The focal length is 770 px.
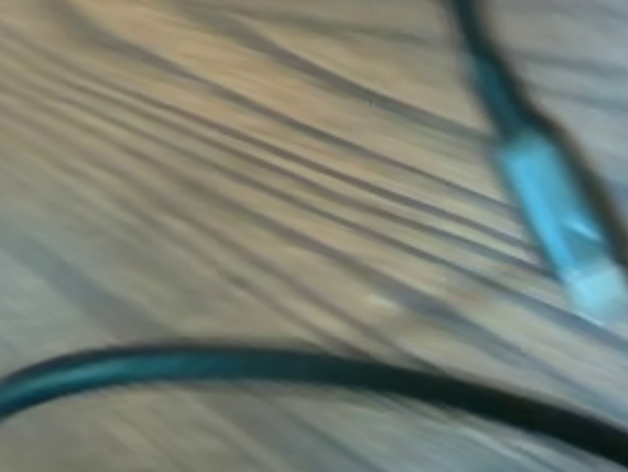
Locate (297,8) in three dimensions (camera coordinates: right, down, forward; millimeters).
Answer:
(-4, -45, 154)

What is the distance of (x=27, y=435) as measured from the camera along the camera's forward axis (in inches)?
8.45

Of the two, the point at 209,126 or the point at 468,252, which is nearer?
the point at 468,252

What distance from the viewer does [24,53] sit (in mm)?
207

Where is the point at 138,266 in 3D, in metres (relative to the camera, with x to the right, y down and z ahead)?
(-0.043, 0.008, 0.184)

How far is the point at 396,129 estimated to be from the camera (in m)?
0.143

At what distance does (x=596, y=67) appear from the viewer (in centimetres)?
12.3

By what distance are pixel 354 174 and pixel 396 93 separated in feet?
0.055

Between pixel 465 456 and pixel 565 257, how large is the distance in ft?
0.128

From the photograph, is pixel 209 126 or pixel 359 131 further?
pixel 209 126

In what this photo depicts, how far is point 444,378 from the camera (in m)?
0.140

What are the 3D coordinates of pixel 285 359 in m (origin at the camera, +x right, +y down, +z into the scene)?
(-0.006, 0.025, 0.159)

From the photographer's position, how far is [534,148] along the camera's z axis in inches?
5.06

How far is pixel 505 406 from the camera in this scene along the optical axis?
0.134m

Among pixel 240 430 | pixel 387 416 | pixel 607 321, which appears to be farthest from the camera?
pixel 240 430

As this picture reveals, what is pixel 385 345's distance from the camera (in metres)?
0.146

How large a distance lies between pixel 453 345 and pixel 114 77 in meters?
0.105

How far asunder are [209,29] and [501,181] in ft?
0.241

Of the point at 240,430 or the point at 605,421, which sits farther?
the point at 240,430

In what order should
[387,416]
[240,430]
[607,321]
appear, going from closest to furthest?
[607,321] → [387,416] → [240,430]

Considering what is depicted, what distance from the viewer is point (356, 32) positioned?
14.6cm

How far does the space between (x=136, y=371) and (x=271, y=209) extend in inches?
2.31

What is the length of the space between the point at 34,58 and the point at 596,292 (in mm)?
156
